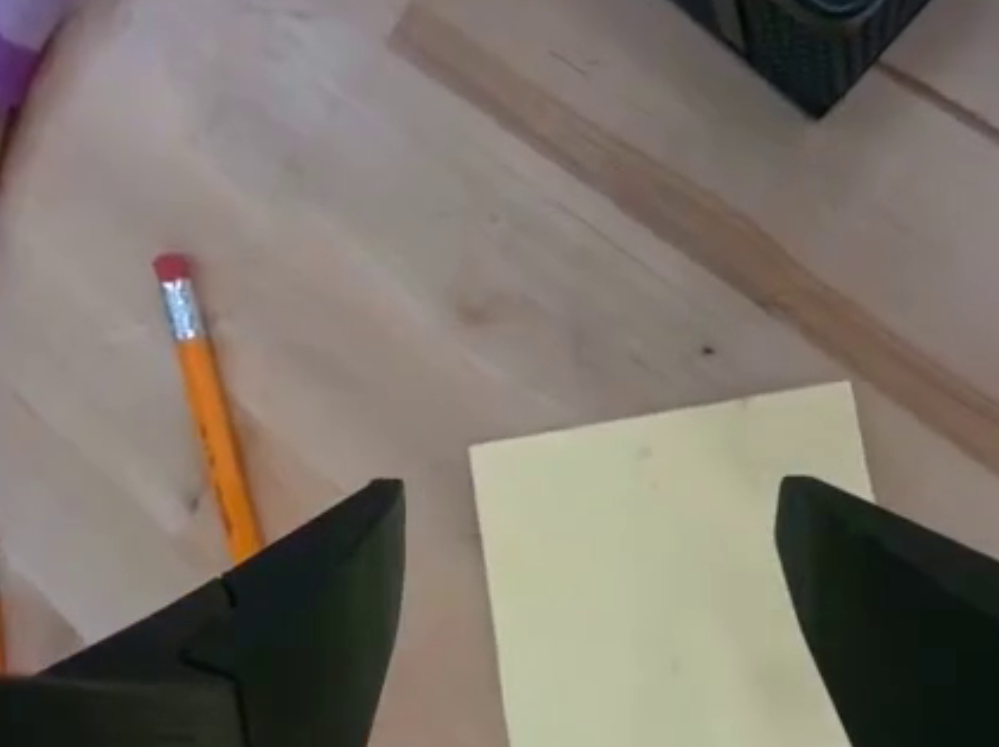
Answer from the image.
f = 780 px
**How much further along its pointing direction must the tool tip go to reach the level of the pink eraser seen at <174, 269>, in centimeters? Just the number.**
8.4

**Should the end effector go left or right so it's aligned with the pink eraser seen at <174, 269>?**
left

